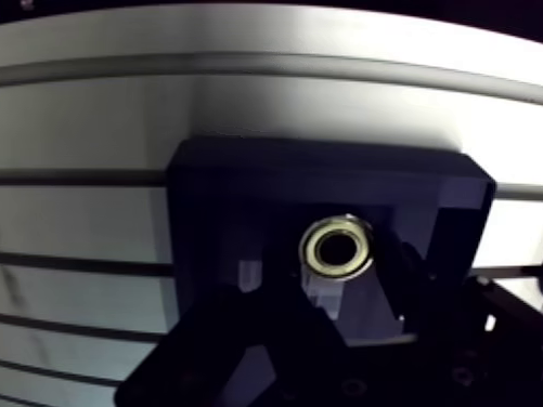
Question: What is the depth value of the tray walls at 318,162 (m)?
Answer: 0.15

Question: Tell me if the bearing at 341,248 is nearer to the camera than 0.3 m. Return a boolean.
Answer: true

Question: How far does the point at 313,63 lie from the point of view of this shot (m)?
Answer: 0.16

